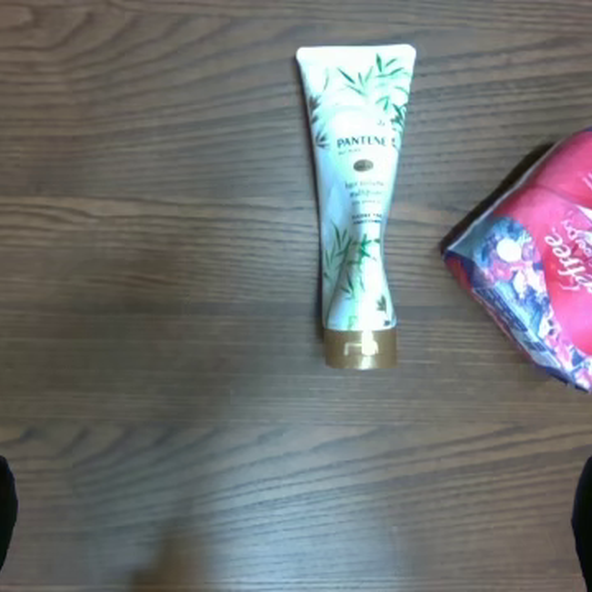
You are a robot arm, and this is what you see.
How much farther forward along the gripper's axis is the Pantene tube at x=354, y=76 than the fingertips?
roughly 301 mm
The Pantene tube at x=354, y=76, left of the hand or right of it?
right
Does the robot need to move its hand up or down, as its camera sees things, to point at the Pantene tube at x=354, y=76?
up
